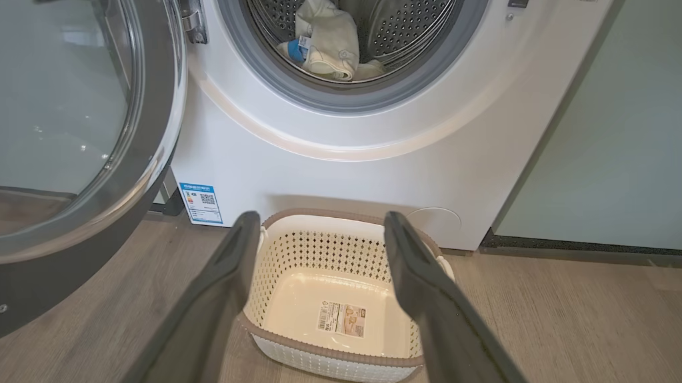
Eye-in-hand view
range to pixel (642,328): 0.590 metres
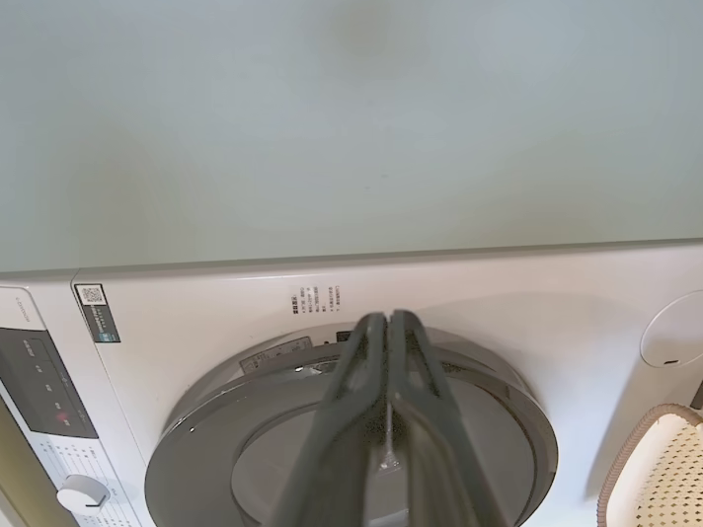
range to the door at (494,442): 0.520 metres
